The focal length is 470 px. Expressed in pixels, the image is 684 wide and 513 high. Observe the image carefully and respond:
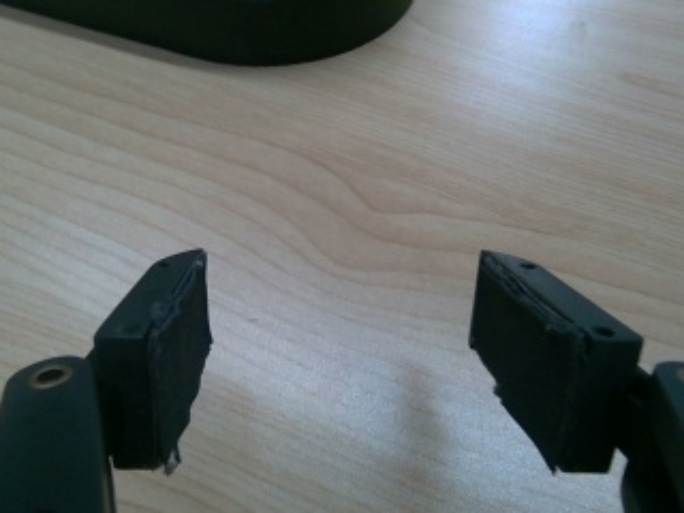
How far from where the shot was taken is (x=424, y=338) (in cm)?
14.1

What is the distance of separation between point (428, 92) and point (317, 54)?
0.050m

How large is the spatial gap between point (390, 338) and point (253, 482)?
55mm

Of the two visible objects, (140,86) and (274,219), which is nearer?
(274,219)

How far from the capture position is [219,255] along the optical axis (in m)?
0.150

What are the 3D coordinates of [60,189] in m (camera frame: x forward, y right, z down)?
(0.159, -0.102, -0.024)

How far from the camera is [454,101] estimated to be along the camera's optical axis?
7.57 inches

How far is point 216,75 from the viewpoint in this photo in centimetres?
19.3

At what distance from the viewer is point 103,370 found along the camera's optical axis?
0.213 ft

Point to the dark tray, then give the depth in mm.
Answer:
(223, 22), 180 mm

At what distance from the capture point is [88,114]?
0.178m

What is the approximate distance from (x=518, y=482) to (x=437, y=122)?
0.416 feet

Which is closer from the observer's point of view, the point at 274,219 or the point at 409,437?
the point at 409,437

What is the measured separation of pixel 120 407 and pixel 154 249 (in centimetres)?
9.2

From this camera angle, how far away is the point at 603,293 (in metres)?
0.153

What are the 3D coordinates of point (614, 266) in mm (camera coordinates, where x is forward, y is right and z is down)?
(158, 88, 3)

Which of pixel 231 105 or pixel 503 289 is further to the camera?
pixel 231 105

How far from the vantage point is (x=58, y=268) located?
0.144 meters
